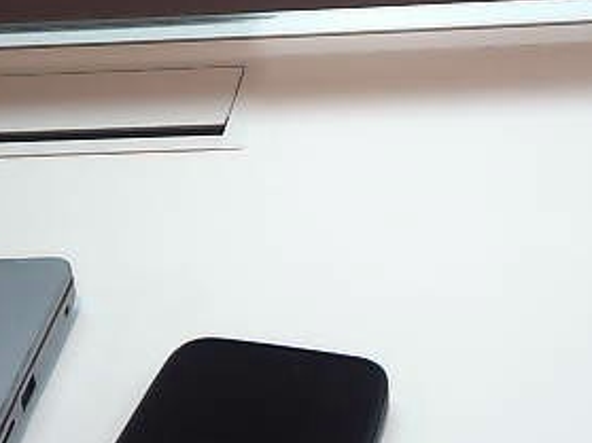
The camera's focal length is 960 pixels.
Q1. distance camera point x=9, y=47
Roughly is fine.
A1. 659 mm.

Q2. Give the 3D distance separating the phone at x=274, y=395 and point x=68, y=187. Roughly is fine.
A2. 204 mm.

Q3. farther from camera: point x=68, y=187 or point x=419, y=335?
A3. Point x=68, y=187.

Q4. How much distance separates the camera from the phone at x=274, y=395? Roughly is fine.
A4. 333 mm.

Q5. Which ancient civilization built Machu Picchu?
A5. The Inca built Machu Picchu in the 15th century.

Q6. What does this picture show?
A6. It shows a white desk surface with a dark, rounded-corner device at the bottom, the corner of a grey laptop-like device at the left, and the edge of something dark with a pale rim along the top.

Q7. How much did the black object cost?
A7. The photo can't tell.

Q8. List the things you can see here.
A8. A black device with rounded corners, the corner of a grey laptop-like device, a flap in a white desk, and a dark panel with a pale edge.

